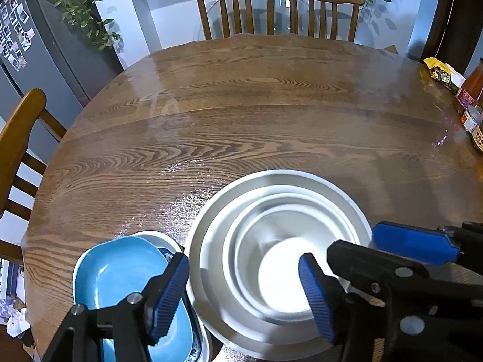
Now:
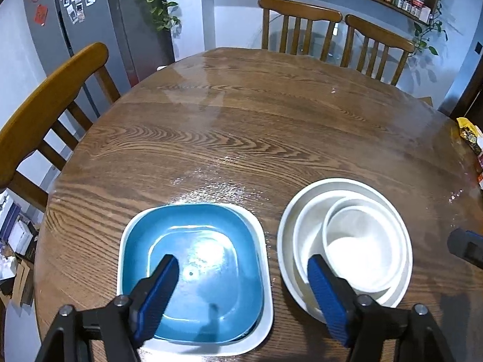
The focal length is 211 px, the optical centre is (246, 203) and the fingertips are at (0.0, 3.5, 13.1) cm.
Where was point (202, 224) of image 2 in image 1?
[131, 256]
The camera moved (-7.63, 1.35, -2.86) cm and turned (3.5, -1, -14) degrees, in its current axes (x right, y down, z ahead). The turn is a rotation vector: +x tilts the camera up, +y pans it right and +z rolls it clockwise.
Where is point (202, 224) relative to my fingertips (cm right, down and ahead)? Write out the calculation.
Match in image 1: (131, 256)
Lens distortion: too large to triangulate
Depth by eye ≈ 20.8 cm
Right of the camera = (x - centre x) × depth / focal length = (202 - 246) × 20.8 / 211 = -4.3 cm
Down from the camera = (y - centre y) × depth / focal length = (224 - 203) × 20.8 / 211 = 2.1 cm
Offset = (right, down, depth) - fingertips = (-4.3, 2.1, 20.8) - (0.0, 3.5, 13.1) = (-4.3, -1.4, 7.7) cm
If I closed now, would that point be between the fingertips? no
